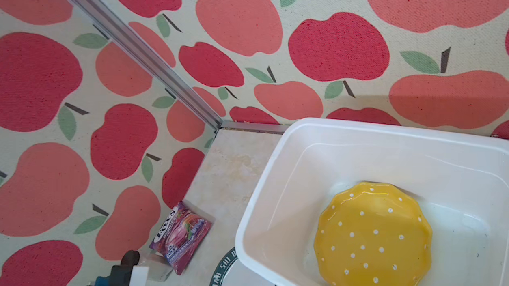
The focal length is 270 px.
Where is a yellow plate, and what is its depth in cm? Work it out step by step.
Location: (374, 233)
Opposite edges: (314, 241), (430, 245)
Span in pixels = √((430 − 314)² + (245 − 241)²) = 116 px
Actual span ≈ 18.8 cm
Depth = focal length × actual span ÷ span in pixels = 270 × 18.8 ÷ 116 = 43.8 cm
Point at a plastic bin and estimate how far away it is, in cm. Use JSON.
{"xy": [472, 179], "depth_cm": 37.5}
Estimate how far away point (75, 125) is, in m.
0.606
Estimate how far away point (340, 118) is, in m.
0.627
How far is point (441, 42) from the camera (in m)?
0.397
